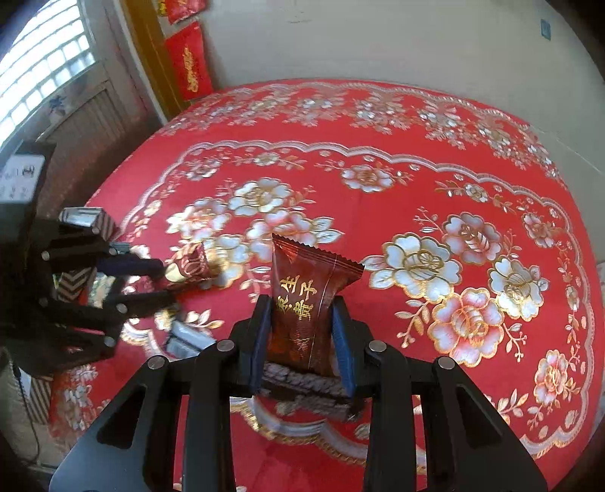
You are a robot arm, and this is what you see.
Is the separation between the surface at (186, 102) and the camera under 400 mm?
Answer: No
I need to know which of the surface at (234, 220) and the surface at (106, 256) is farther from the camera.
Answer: The surface at (234, 220), I'd say.
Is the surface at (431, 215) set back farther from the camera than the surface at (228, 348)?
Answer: Yes
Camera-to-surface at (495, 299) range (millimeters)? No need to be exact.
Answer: About 122 mm.
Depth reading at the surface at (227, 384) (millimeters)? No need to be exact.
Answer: Depth: 63 mm.
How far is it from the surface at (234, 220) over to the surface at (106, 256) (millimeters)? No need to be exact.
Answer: I'd say 121 mm.
